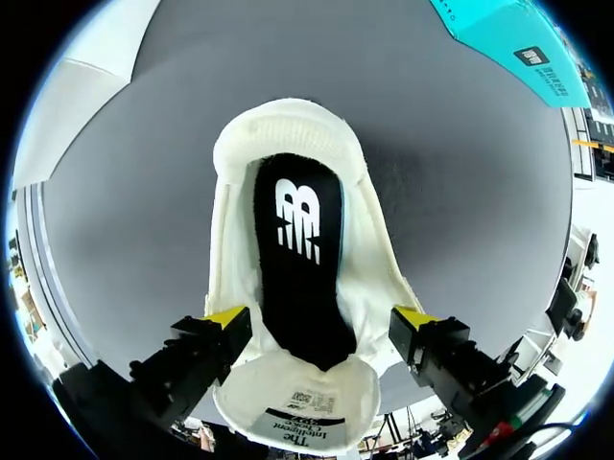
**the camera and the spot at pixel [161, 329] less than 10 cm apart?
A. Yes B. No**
B

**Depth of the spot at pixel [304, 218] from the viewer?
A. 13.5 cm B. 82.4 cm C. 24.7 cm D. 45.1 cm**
A

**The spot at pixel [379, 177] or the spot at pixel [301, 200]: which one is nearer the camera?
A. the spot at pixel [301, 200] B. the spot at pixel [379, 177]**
A

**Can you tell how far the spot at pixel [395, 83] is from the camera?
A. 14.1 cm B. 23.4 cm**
A

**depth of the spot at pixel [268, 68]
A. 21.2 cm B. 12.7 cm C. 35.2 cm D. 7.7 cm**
B

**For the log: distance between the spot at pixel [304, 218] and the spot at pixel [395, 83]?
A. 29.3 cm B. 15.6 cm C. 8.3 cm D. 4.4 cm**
B

